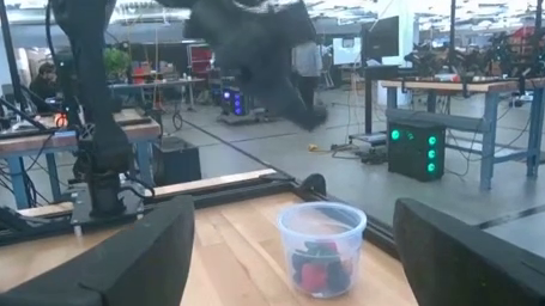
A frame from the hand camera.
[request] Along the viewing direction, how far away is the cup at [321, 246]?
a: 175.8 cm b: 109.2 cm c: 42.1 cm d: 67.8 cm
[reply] c: 42.1 cm
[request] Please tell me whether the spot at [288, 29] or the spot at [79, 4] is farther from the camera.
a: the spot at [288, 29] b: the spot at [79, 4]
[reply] b: the spot at [79, 4]
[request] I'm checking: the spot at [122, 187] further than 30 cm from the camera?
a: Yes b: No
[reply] a: Yes
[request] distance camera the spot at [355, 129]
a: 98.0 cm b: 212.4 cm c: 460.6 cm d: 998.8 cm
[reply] c: 460.6 cm
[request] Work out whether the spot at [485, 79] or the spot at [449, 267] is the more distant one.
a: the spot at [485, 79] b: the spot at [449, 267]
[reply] a: the spot at [485, 79]
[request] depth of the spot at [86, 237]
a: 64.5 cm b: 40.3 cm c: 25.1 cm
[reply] a: 64.5 cm
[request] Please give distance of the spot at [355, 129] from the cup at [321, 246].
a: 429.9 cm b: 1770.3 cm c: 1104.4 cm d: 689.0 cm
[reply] a: 429.9 cm
